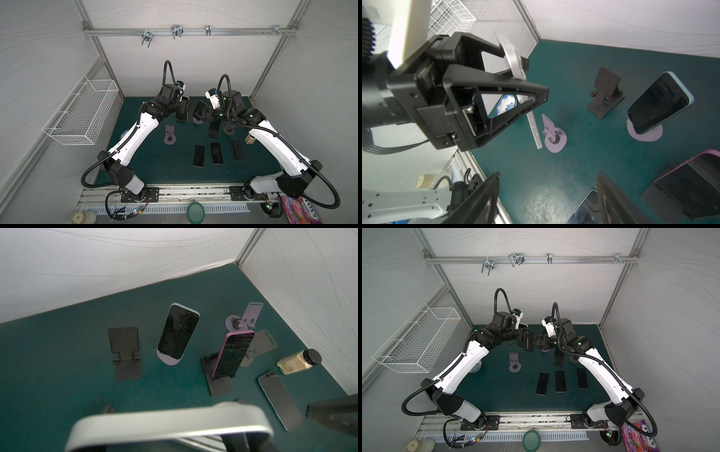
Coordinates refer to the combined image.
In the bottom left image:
- distance the black stand at x=124, y=351 and the purple-cased phone at x=230, y=354
No need to be exact.
- 26 cm
- How much distance separates the camera from the black stand at x=124, y=351? No need to be exact.
- 36 cm
- Depth of the spot at pixel x=5, y=242 from the viewer? No need to be exact.
- 26 cm
- How far does the camera sit from the spot at pixel x=84, y=332? No need to be exact.
- 44 cm
- distance from the spot at pixel x=125, y=233 to the blue-edged phone at x=178, y=331? No need to be exact.
- 29 cm
- Checking: how far is the blue-edged phone at x=178, y=331 from my camera right now? No need to be exact.
- 36 cm
- What is the Euclidean distance between the spot at pixel x=5, y=242 and the spot at pixel x=107, y=357? No need to be exact.
- 32 cm
